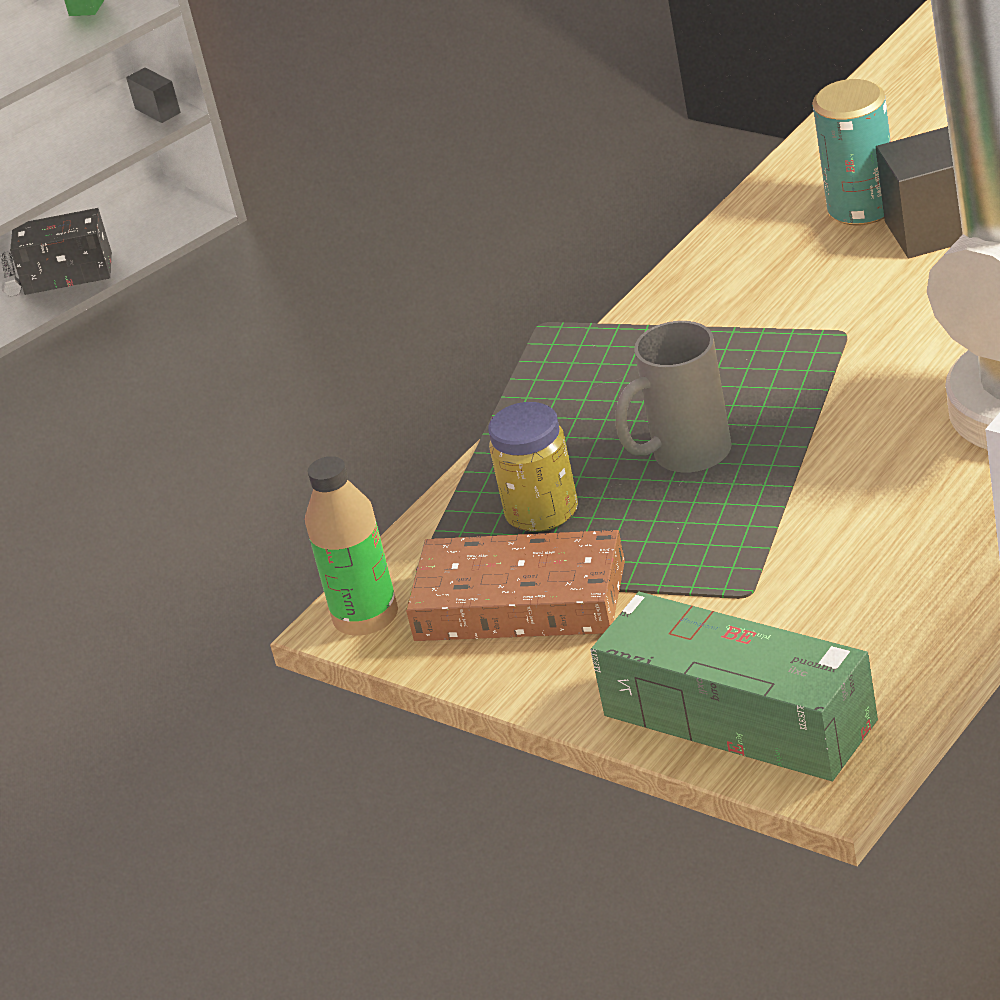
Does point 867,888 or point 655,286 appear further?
point 867,888

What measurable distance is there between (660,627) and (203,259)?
2096 millimetres

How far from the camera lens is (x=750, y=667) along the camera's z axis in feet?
7.70

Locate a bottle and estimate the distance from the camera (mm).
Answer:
[348, 551], 2521 mm

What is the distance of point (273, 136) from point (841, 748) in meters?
2.46

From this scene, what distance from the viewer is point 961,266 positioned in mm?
2524

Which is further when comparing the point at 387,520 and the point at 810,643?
the point at 387,520

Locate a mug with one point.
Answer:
(678,398)

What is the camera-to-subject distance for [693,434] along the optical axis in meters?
2.64

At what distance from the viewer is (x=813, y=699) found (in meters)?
2.31

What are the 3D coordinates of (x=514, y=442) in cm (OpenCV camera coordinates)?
(1.2, -4.7, 257.7)

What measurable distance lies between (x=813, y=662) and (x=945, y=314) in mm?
377

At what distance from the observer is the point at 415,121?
15.028 ft

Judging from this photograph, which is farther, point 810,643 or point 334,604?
point 334,604

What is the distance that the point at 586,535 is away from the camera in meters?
2.56

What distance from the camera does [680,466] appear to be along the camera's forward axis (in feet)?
8.73

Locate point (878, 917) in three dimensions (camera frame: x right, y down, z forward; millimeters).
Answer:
(378, 417, 3155)

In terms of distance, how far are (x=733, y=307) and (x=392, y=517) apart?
1.06 metres

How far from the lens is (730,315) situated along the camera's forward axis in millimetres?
2842
